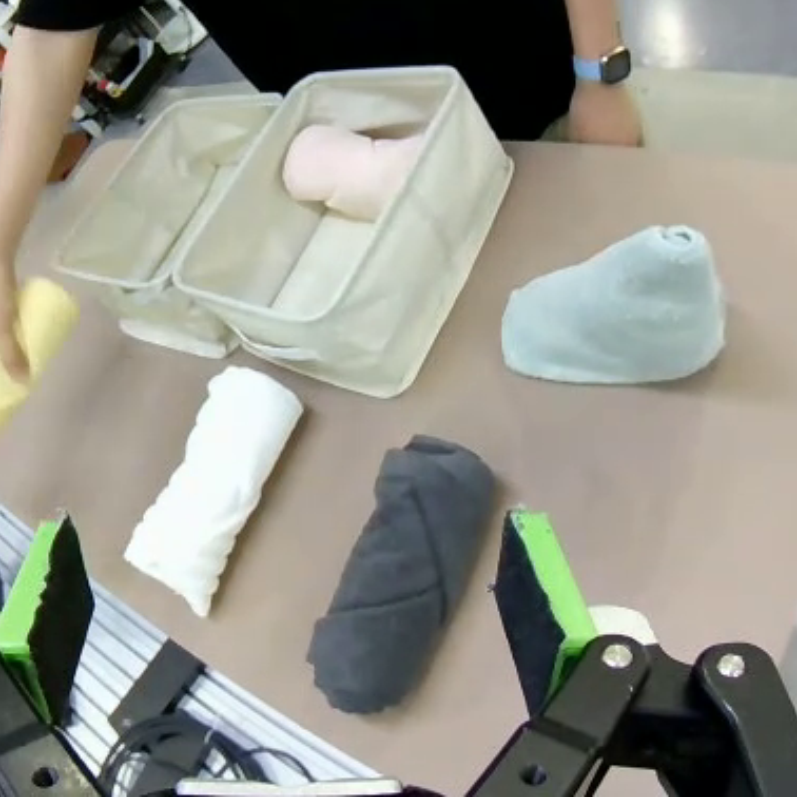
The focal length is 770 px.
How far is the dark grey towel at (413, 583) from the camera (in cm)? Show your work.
Real span ≈ 8.4 cm
Edge pixels: (350, 557), (456, 601)
Span in the image = √((456 − 350)² + (601 − 557)²) = 115 px
Depth = focal length × real span ÷ span in the image = 770 × 8.4 ÷ 115 = 56.2 cm
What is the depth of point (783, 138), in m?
1.55
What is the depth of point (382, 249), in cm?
61.9
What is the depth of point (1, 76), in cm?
340.0
